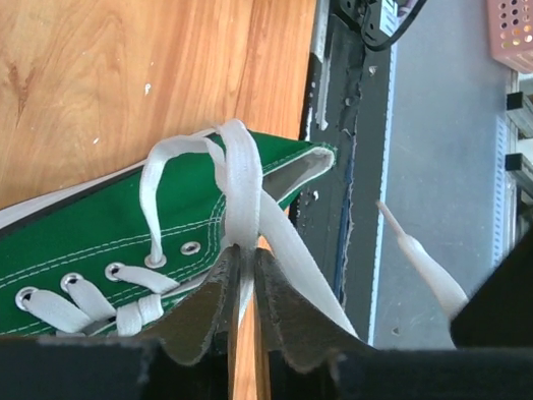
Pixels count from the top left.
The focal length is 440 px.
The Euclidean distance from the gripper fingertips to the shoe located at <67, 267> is 82 millimeters.
